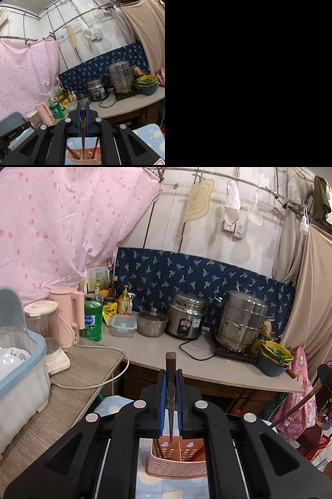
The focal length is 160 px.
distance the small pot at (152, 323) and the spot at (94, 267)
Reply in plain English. roughly 557 mm
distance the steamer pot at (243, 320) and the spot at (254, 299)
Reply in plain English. roughly 135 mm
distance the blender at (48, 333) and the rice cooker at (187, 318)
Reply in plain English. roughly 711 mm
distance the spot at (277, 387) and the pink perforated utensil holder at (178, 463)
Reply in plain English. roughly 727 mm
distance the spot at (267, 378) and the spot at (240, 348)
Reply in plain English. roughly 244 mm
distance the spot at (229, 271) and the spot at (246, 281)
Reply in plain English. roughly 150 mm
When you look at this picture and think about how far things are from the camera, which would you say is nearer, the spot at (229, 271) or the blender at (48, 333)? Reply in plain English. The blender at (48, 333) is nearer.
